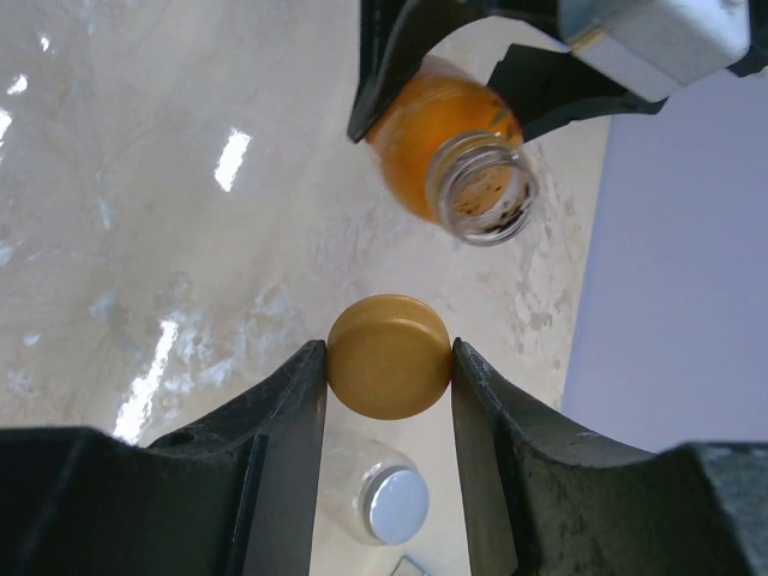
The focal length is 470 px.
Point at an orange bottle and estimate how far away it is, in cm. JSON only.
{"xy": [447, 141], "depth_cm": 17.9}
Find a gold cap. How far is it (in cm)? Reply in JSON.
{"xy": [388, 342], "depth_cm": 13.3}
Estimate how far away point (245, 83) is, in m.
0.420
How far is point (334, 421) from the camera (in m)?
0.456
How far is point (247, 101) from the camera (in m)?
0.421
